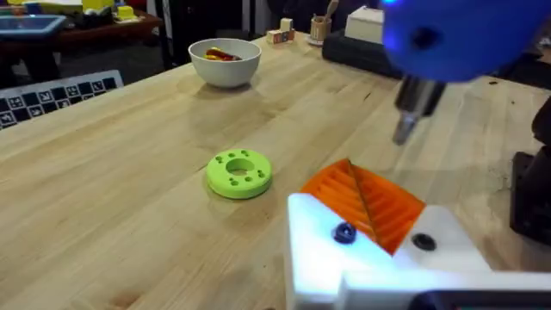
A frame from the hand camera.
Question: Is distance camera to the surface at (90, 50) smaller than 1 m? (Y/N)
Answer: N.

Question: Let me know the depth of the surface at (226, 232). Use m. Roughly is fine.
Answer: The depth is 0.36 m.

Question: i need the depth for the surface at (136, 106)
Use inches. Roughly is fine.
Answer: About 23 in.

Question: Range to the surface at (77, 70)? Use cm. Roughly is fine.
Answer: 293 cm from the camera.

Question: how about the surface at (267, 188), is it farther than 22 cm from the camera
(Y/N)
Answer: Y.

